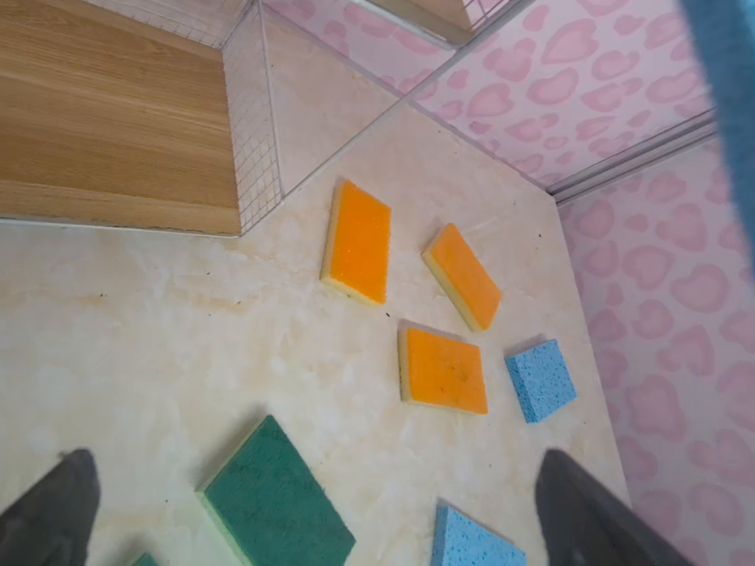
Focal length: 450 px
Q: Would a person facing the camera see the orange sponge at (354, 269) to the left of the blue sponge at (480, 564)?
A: no
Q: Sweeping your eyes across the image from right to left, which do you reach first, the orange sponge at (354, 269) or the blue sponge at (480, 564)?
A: the blue sponge
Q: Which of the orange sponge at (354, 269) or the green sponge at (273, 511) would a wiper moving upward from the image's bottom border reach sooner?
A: the green sponge
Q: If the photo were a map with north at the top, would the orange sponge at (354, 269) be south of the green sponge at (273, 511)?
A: no
